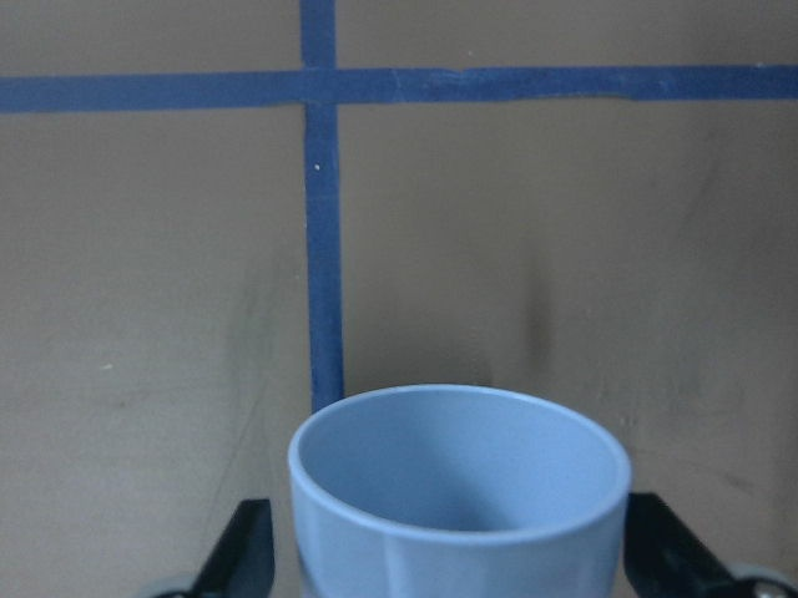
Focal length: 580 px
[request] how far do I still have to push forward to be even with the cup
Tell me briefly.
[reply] The remaining forward travel before the fingers are even with the cup is 0.3 inches.
